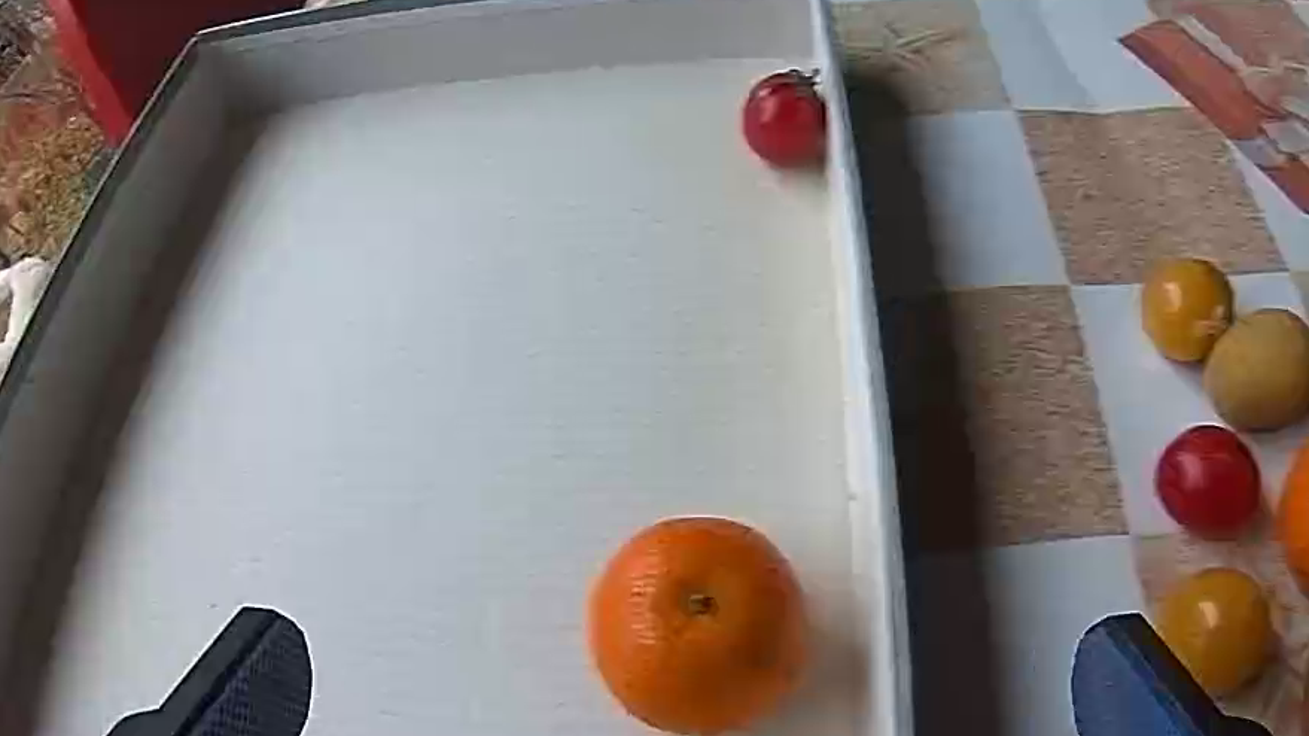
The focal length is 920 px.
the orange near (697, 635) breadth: 3.5 cm
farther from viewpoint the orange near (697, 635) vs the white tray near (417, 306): The white tray
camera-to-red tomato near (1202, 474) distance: 15.5 cm
